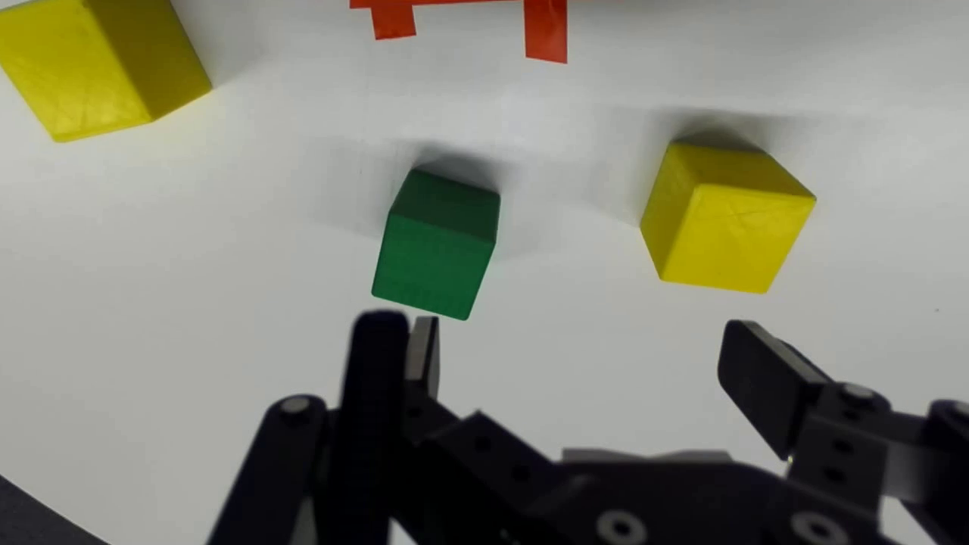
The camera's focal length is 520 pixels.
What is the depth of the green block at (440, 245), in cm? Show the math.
Real span ~ 4.8 cm
Endpoints: (385, 230), (489, 259)
Apparent span = sqrt((489 - 385)**2 + (259 - 230)**2) = 108 px
Depth = focal length * real span / apparent span = 520 * 4.8 / 108 = 23.1 cm
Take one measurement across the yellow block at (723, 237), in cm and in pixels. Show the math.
Real span ~ 6.5 cm
Endpoints: (717, 287), (736, 150)
Apparent span = sqrt((736 - 717)**2 + (287 - 150)**2) = 138 px
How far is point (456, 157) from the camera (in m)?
0.263
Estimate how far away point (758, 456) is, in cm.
37.1
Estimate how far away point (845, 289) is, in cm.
29.0
